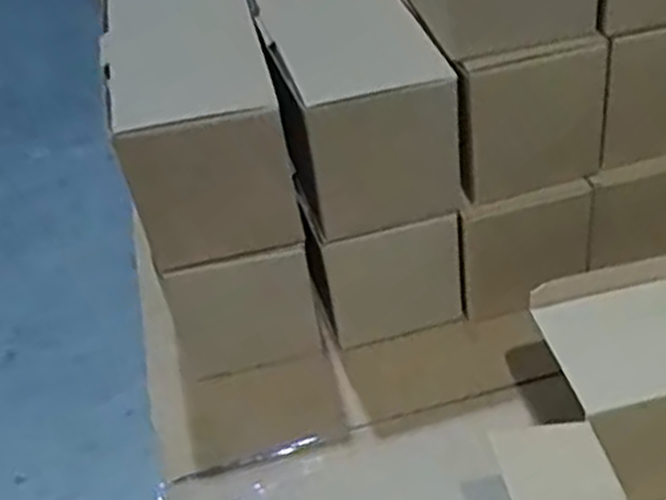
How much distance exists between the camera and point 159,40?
996 mm

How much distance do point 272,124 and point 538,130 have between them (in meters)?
0.17

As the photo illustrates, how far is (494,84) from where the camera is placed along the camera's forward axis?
20.54 inches

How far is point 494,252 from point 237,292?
17.3cm

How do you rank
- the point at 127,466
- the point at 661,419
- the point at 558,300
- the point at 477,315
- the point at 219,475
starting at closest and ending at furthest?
the point at 661,419, the point at 558,300, the point at 219,475, the point at 477,315, the point at 127,466

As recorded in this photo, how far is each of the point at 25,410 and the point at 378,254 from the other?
129.3 cm

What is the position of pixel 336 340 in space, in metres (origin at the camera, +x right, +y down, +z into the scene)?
(0.003, 0.064, 0.609)

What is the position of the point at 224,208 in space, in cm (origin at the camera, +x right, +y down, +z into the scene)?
(-6.8, -2.6, 58.6)

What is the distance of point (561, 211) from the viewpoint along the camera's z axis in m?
0.57

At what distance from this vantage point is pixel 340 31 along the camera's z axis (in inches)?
25.96

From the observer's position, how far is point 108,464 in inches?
61.23

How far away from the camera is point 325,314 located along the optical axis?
59.5 centimetres

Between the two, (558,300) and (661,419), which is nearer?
(661,419)

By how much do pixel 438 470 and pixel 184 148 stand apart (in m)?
0.24

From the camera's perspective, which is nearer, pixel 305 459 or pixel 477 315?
pixel 305 459

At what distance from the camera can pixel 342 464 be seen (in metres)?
0.54

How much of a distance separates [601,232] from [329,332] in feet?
0.67

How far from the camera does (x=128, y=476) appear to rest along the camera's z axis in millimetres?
1522

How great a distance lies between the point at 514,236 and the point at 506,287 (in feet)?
0.15

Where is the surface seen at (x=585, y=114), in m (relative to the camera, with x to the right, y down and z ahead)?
(0.165, -0.089, 0.557)

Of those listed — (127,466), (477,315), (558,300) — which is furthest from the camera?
(127,466)

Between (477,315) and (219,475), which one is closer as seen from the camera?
(219,475)

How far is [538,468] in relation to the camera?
1.248ft
